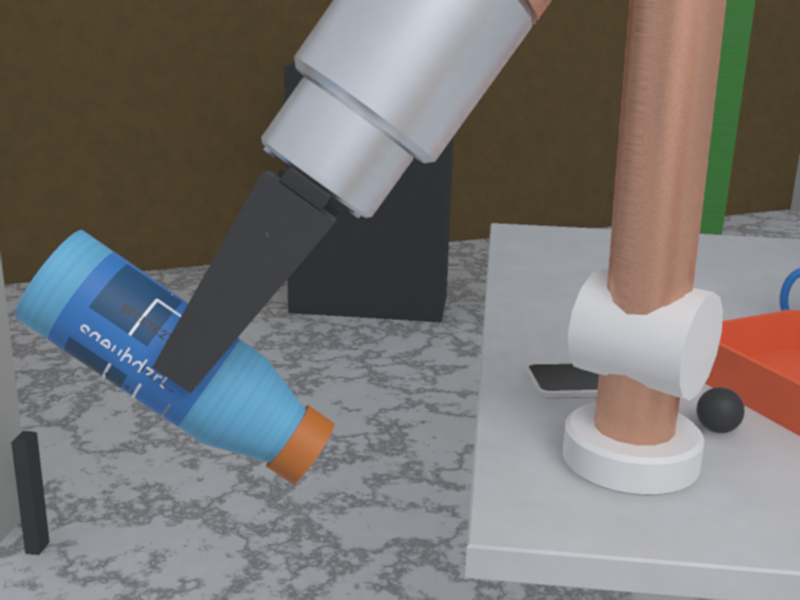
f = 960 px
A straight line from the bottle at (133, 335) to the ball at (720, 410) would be 64.6 cm long.
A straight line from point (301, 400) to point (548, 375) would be 195.3 cm long.
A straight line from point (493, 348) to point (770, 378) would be 29.6 cm long.
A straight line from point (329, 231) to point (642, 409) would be 272.6 cm long.
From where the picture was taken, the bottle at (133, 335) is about 35.9 cm away.
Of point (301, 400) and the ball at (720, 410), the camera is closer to the ball at (720, 410).
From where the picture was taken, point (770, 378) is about 91.1 cm away.
